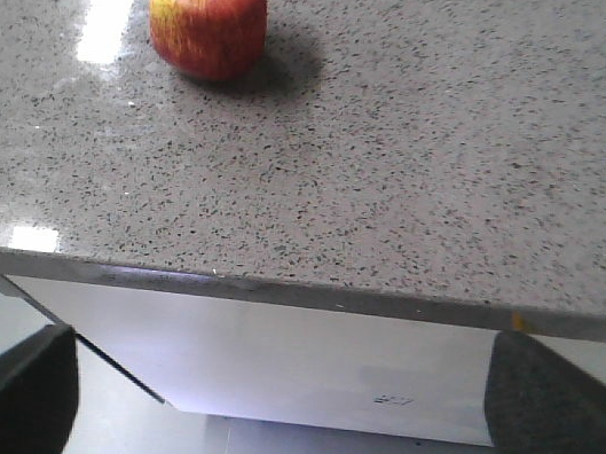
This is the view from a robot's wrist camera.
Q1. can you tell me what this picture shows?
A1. a round red fruit that looks like an apple sits on a speckled grey countertop, with dark gripper fingers at the bottom corners of the view.

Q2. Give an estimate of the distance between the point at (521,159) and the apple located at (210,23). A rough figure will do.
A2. 19cm

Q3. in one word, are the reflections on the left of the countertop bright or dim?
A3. bright

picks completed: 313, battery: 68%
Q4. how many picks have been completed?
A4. 313 picks have been completed.

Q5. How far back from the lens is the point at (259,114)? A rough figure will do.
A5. 33cm

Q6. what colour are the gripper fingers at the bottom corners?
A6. the gripper fingers are black.

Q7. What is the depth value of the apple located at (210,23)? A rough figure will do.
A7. 30cm

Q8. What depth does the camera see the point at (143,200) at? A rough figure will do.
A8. 31cm

